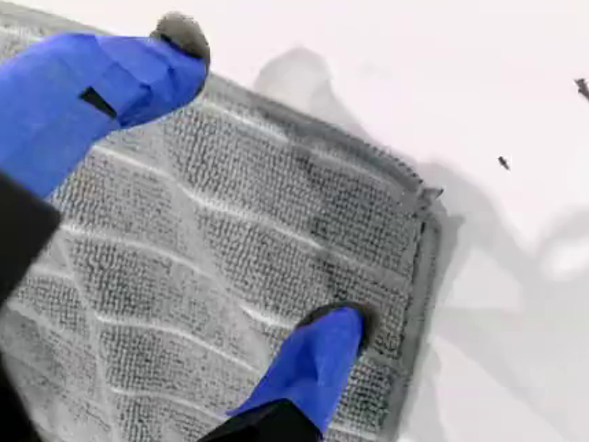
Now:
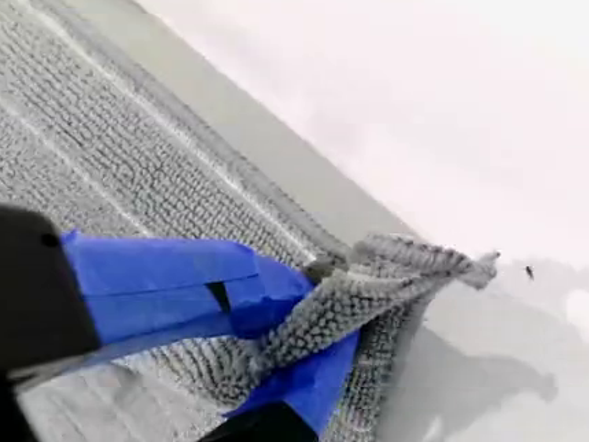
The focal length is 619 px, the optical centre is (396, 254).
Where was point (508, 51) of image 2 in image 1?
out of view
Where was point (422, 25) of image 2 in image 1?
out of view
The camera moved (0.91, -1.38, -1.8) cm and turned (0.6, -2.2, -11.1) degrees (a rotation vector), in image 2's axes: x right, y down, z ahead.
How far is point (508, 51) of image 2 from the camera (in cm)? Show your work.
Match in image 1: out of view, so can't triangulate
Estimated depth ≈ 12.4 cm
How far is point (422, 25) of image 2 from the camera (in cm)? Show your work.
Match in image 1: out of view, so can't triangulate
Estimated depth ≈ 13.0 cm
